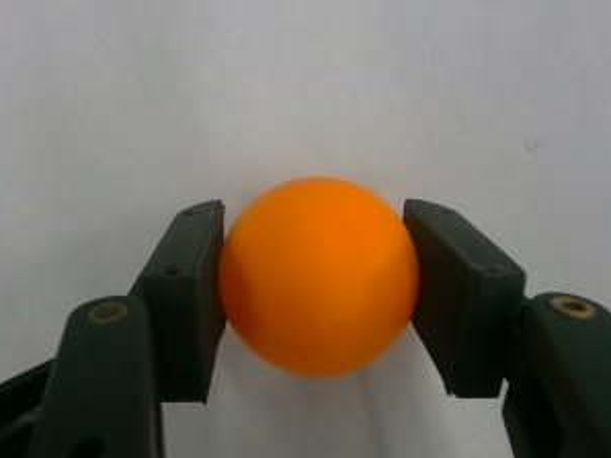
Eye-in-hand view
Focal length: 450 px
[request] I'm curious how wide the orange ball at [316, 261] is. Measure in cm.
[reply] 4.0 centimeters
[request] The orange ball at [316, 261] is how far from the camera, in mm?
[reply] 83 millimeters
